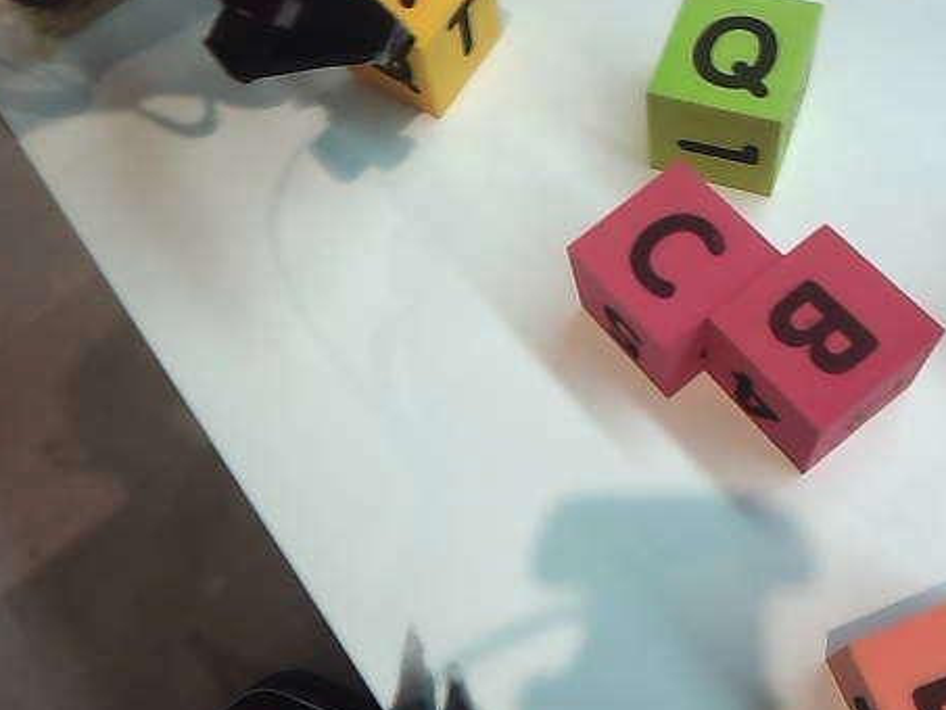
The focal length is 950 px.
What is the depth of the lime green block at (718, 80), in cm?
33.6
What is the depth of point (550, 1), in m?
0.427
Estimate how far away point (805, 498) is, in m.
0.326
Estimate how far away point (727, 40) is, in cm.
34.3
